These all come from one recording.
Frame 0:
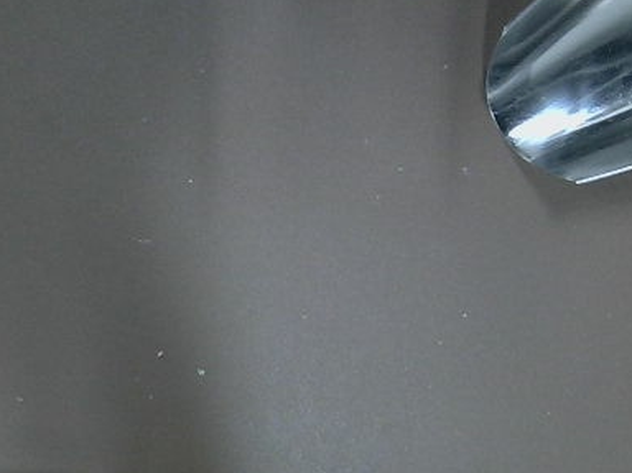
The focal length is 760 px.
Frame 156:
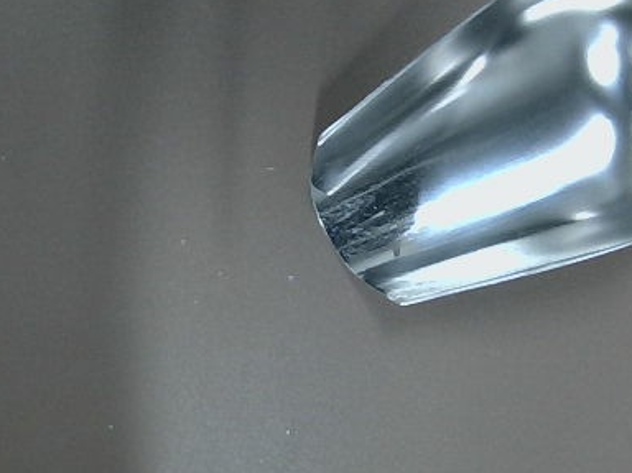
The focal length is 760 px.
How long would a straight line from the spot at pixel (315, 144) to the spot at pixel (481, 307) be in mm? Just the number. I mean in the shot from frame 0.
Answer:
103
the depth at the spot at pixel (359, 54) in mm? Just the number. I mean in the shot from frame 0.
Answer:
319
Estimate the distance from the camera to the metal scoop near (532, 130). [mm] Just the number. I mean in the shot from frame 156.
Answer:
277
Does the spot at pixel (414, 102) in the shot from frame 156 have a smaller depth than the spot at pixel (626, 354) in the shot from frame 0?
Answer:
Yes.
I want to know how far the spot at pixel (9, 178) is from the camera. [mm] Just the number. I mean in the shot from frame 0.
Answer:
322
